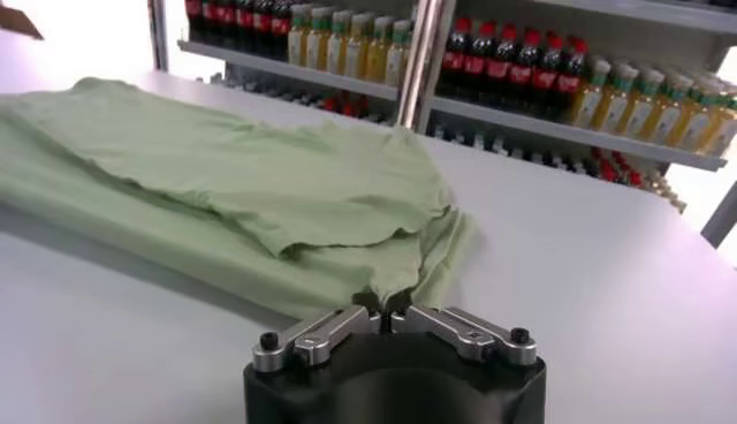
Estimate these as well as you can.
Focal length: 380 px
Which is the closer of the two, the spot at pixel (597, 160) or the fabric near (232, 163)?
The fabric near (232, 163) is nearer.
